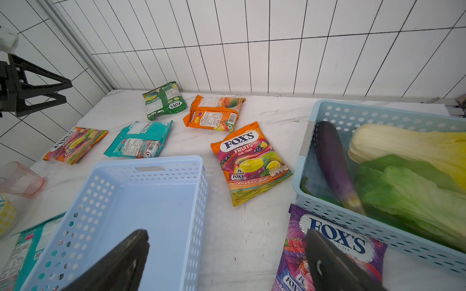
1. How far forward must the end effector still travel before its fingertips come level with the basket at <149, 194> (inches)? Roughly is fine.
9
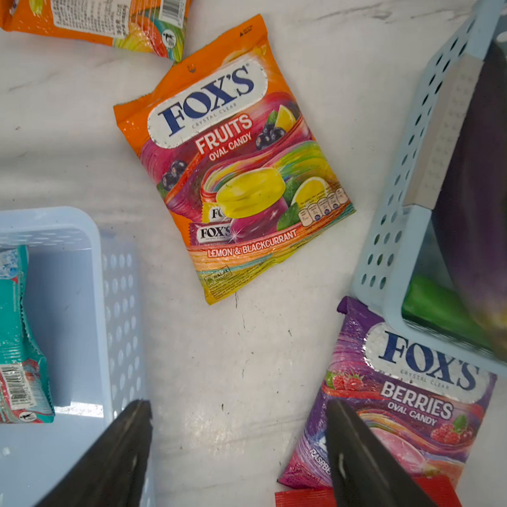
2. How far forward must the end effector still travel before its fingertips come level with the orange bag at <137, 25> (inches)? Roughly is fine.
8
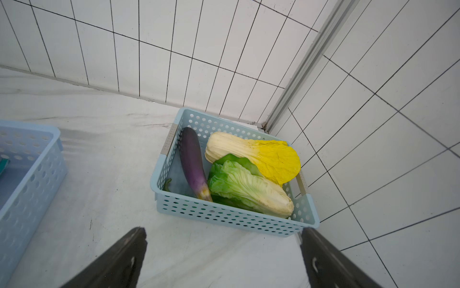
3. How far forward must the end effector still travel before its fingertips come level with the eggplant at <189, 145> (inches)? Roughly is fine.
10
